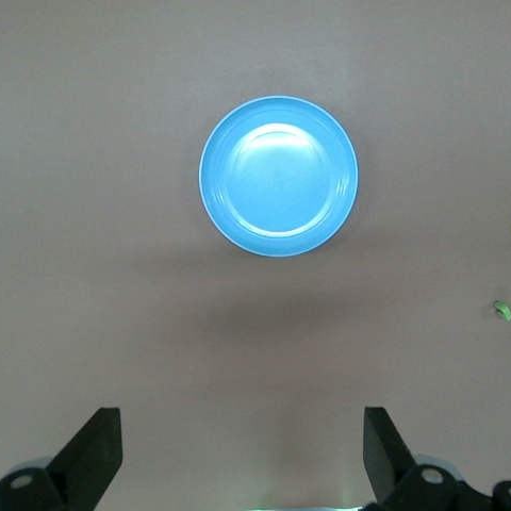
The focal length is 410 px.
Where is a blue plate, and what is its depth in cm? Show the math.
Location: (279, 167)
Edges: (278, 96), (278, 256)
Size in the image = 256 - 96 = 160 px
Physical size ≈ 19.7 cm
Distance from the camera = focal length × physical size / size in the image = 410 × 19.7 / 160 = 50.5 cm
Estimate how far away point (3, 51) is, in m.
0.502
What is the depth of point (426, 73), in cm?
50.6
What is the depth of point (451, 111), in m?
0.516
